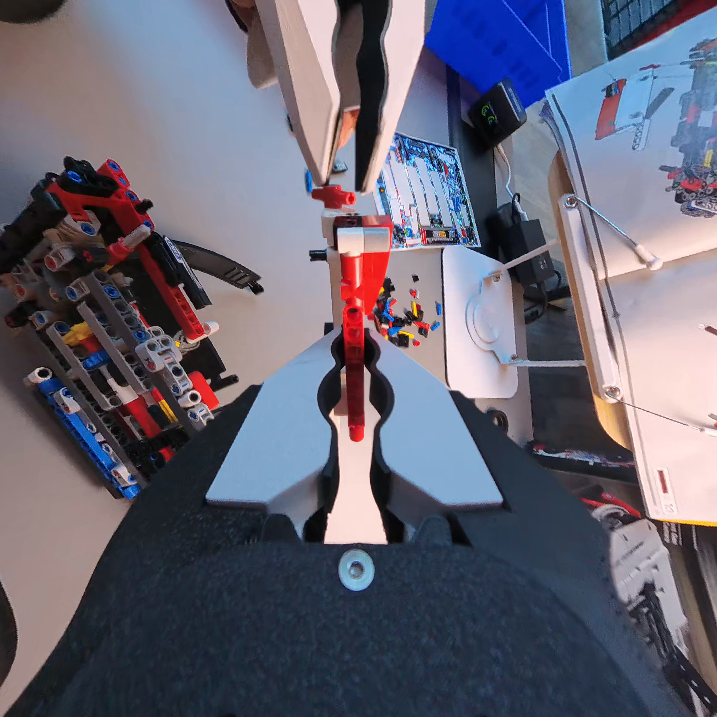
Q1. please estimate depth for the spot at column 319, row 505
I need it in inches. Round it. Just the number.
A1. 3

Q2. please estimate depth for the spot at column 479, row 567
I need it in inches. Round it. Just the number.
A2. 2

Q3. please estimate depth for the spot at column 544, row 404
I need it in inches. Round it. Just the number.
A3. 73

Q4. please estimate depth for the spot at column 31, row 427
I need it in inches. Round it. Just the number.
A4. 8

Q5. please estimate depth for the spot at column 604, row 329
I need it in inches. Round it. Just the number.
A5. 12

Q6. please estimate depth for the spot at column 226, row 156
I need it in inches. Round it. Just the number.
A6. 11

